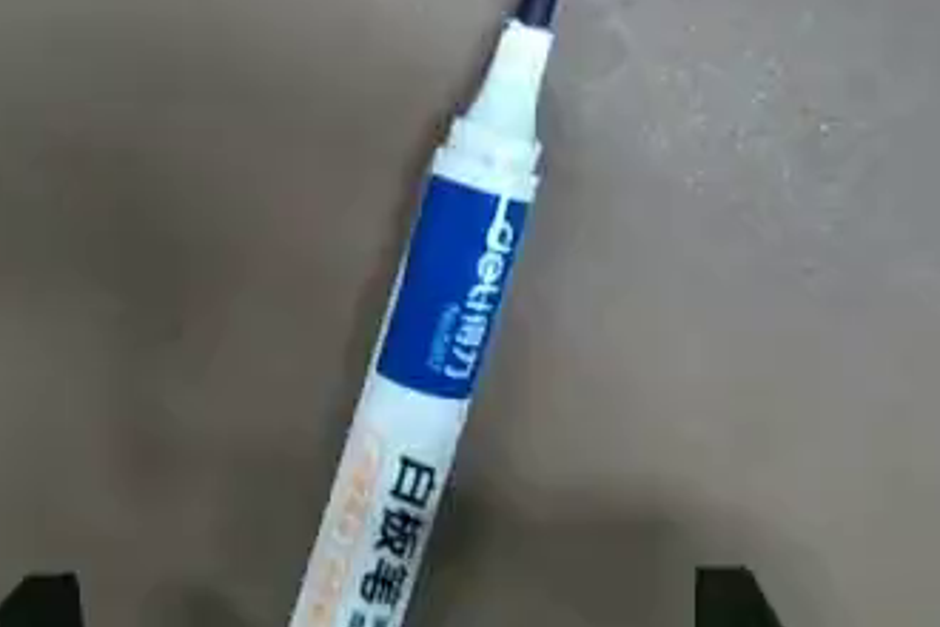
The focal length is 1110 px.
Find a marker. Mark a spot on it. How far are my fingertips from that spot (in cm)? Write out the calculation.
Where the fingertips would meet: pixel (398, 585), depth: about 15.6 cm
Marker: pixel (363, 565), depth: about 15.0 cm
Ahead = object depth - fingertip depth = 15.0 - 15.6 = -0.6 cm
Right of the fingertips: about -0.5 cm
Down from the fingertips: about -0.5 cm
Total distance = sqrt(ahead^2 + right^2 + down^2) = sqrt((-0.6)^2 + (-0.5)^2 + (-0.5)^2) = 0.9 cm
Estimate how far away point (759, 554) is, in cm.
16.4
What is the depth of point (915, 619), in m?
0.17
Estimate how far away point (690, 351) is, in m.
0.16
